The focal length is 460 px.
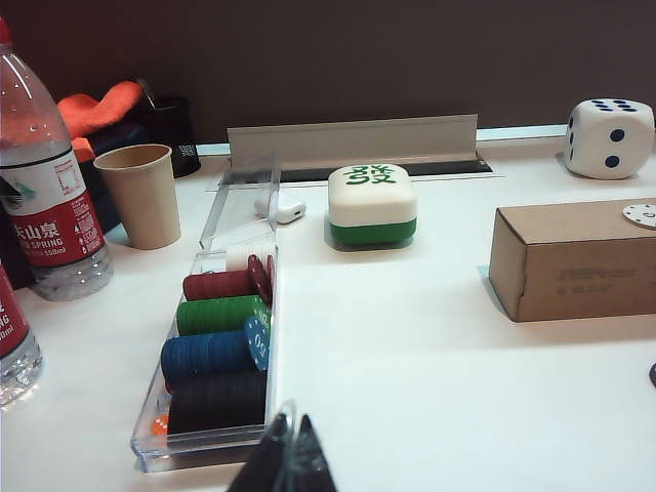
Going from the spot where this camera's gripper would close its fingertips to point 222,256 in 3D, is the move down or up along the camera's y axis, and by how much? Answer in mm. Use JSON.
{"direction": "up", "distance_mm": 29}

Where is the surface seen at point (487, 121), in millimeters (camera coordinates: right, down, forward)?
(232, -194, 720)

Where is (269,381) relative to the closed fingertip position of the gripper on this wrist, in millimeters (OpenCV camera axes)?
(-30, 41, 177)

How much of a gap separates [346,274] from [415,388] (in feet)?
0.485

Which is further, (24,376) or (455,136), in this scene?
(455,136)

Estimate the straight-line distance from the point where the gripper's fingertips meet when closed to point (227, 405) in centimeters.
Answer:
17.4

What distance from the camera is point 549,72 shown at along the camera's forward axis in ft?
2.230

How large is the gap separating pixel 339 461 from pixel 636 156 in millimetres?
517

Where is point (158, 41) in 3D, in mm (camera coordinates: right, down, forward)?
(-250, -289, 656)

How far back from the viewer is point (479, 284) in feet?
1.309

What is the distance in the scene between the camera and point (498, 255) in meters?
0.375

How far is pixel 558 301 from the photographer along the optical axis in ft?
1.134

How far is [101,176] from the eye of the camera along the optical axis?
1.489 feet

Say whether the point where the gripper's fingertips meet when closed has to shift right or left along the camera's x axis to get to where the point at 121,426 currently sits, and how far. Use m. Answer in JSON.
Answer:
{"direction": "left", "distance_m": 0.125}

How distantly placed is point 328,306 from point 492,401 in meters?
0.148

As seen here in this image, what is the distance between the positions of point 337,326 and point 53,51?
60.4cm

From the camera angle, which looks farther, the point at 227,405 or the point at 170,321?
the point at 170,321

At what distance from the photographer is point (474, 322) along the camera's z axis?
1.171ft

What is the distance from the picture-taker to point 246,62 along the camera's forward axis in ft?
2.204

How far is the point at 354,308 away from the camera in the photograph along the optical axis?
0.383 m

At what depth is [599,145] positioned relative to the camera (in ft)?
1.841

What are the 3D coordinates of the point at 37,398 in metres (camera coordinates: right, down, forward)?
(-0.204, 0.103, 0.318)

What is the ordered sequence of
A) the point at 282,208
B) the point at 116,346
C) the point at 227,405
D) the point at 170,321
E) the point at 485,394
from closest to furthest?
the point at 227,405
the point at 485,394
the point at 116,346
the point at 170,321
the point at 282,208

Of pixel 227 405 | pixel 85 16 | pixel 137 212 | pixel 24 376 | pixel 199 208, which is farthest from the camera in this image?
pixel 85 16

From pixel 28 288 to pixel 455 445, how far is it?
0.404 m

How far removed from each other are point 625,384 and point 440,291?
0.145 m
